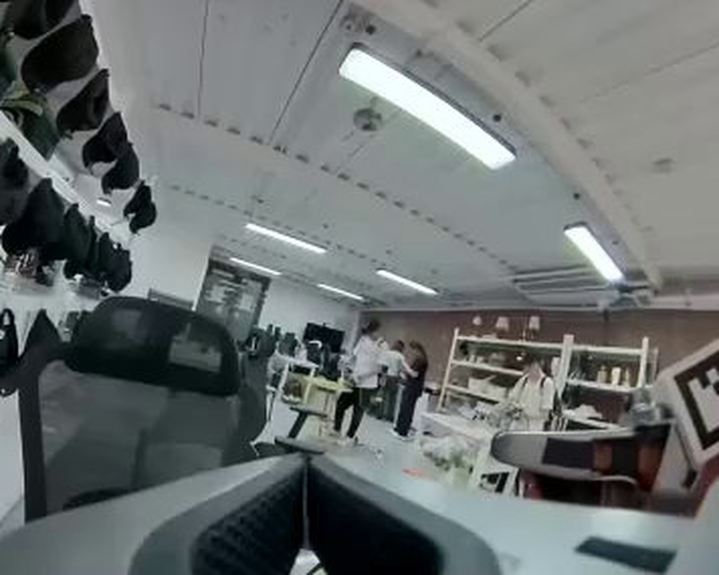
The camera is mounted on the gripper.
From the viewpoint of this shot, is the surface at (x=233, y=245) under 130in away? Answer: No.
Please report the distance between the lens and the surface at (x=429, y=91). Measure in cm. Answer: I'd say 156.6cm.
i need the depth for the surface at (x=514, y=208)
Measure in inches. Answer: Around 125.0in.
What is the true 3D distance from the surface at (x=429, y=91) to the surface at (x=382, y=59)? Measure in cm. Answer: Somewhere around 30.9cm.
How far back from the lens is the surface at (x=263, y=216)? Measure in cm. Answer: It's 476.0cm away.
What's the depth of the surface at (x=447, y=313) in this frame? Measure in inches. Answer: 213.3in or so.
